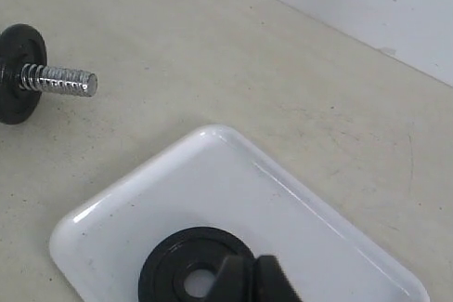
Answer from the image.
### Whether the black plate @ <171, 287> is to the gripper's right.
No.

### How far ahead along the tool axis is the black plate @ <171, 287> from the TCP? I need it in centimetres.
19.4

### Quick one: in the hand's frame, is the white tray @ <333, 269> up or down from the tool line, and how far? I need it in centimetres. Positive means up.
-13.9

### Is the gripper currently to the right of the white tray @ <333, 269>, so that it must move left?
No.

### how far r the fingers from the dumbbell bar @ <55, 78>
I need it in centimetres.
36.7

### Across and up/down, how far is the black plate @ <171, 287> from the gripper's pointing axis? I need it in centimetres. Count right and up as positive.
-6.3, -13.6

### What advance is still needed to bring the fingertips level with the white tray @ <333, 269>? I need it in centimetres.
22.2

